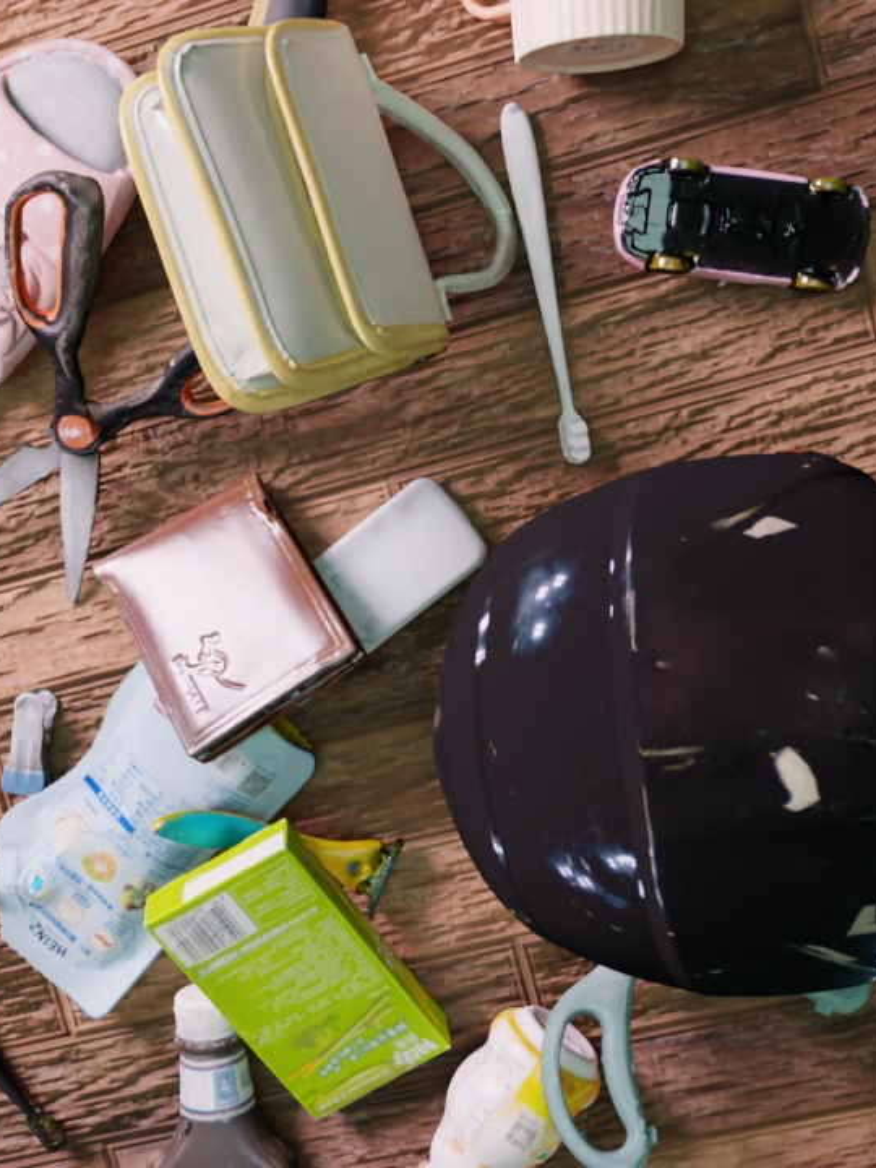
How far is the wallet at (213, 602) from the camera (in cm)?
74.0
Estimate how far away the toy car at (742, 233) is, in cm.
71.1
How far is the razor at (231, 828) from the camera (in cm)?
75.6
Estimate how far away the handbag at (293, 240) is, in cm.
68.4
